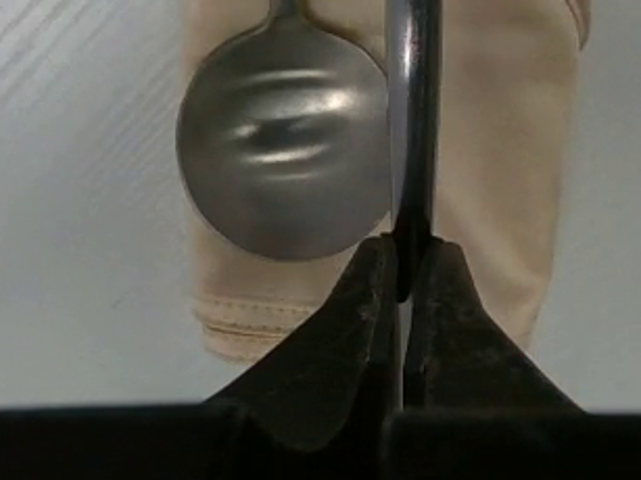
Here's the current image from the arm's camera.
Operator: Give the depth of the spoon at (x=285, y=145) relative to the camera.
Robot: ~17.2 centimeters
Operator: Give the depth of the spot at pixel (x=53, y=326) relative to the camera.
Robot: ~23.0 centimeters
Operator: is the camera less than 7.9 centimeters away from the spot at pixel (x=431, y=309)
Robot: Nope
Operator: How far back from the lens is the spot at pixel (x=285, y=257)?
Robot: ~18.4 centimeters
